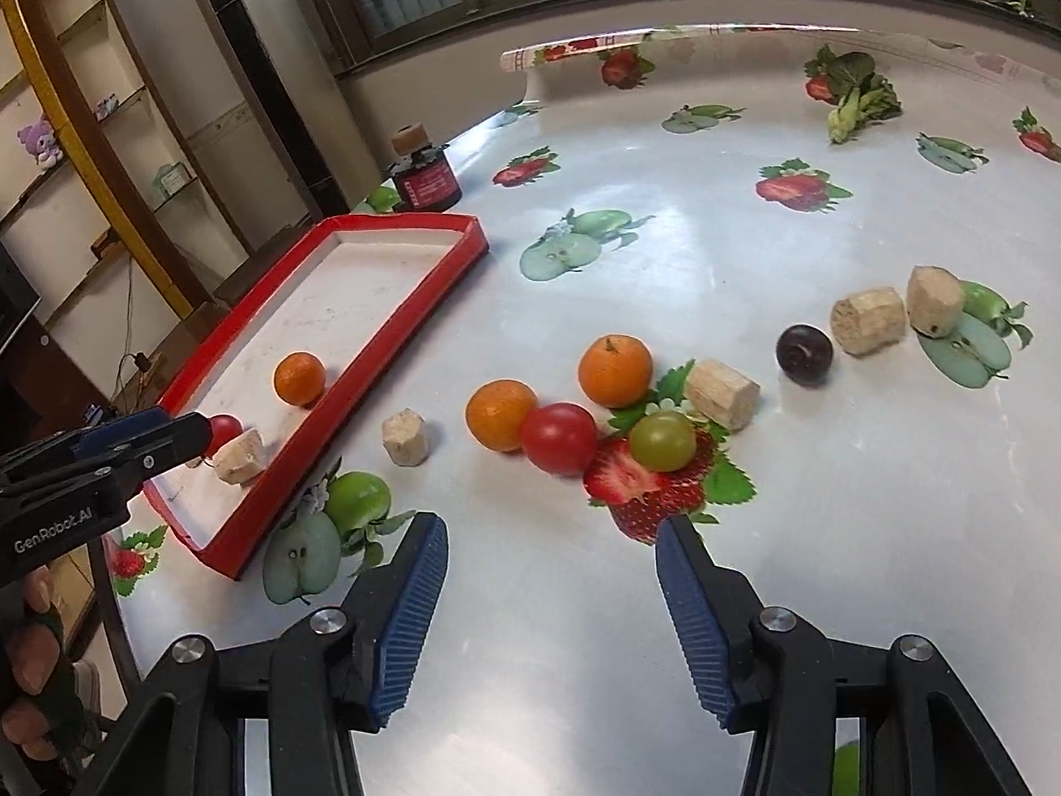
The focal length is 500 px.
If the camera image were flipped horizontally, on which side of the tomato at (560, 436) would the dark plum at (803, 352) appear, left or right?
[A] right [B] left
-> B
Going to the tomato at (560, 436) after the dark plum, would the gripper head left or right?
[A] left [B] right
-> A
